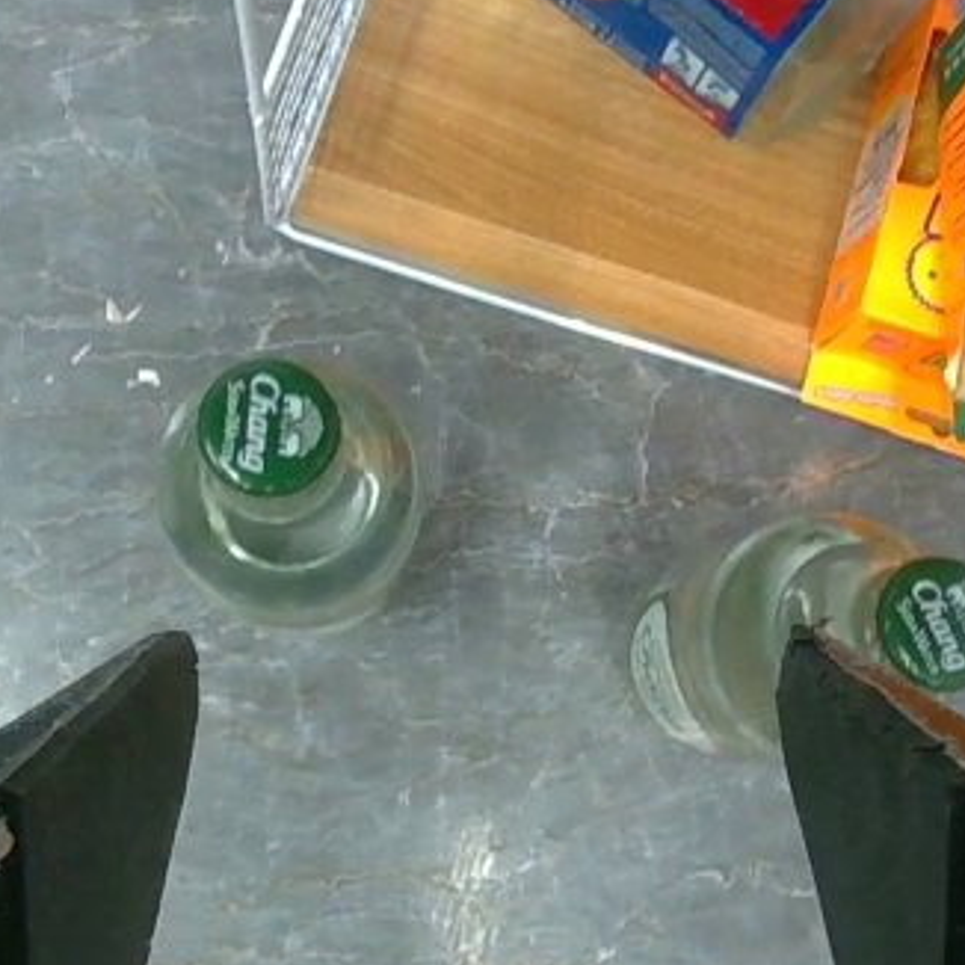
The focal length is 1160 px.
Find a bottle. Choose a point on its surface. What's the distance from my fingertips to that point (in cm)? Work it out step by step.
Where the fingertips would meet: at (483, 664), depth ~ 14.9 cm
Bottle: at (291, 483), depth ~ 21.8 cm
Forward = object depth - fingertip depth = 21.8 - 14.9 = 6.9 cm
Right of the fingertips ~ -3.7 cm
Down from the fingertips ~ -2.5 cm
Distance = sqrt(forward**2 + right**2 + down**2) = sqrt(6.9**2 + (-3.7)**2 + (-2.5)**2) = 8.2 cm
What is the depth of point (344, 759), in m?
0.374
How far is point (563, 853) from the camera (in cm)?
37.7
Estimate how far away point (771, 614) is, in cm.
26.7
